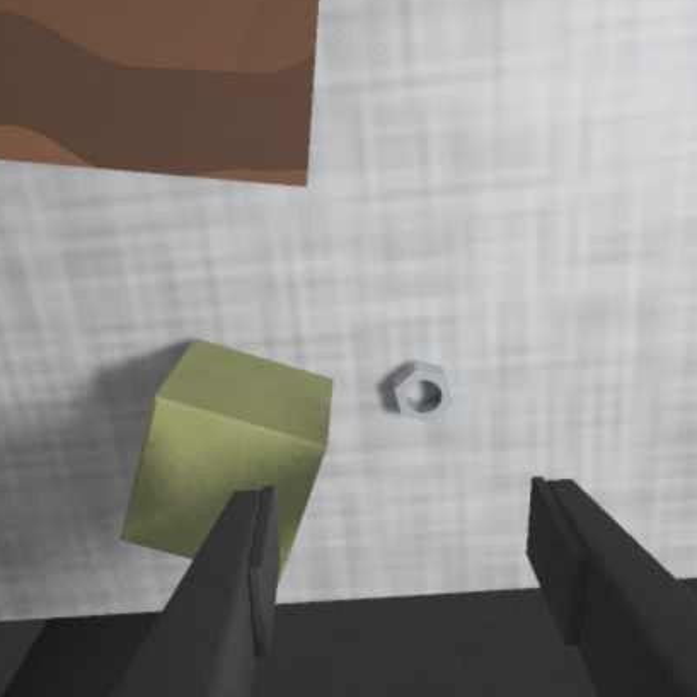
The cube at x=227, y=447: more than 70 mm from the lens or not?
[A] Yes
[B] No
A
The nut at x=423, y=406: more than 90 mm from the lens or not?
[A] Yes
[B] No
A
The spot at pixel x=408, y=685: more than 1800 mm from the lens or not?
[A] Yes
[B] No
B
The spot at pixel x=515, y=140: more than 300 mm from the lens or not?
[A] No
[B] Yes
A
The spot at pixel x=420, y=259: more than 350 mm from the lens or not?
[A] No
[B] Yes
A
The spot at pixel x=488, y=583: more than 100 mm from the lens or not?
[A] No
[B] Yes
B
